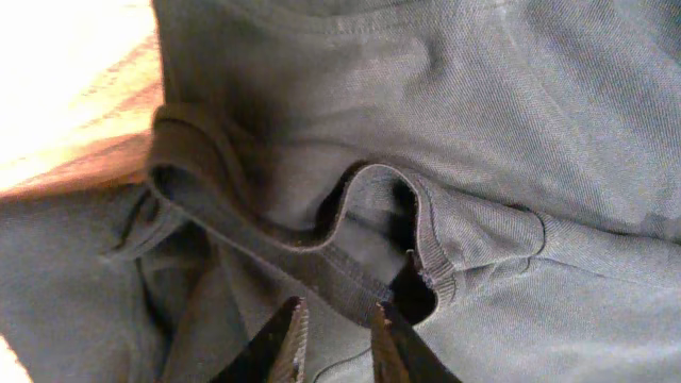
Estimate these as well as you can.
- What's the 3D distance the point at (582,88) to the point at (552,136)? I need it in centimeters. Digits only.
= 2.3
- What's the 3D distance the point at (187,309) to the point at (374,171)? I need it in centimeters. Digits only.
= 10.6
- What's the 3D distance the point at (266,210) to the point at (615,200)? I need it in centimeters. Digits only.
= 15.6
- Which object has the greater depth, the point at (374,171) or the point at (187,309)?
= point at (187,309)
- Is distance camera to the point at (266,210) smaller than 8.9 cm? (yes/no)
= No
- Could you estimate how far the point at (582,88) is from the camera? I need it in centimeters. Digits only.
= 14.3
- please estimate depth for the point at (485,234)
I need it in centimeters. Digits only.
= 14.6
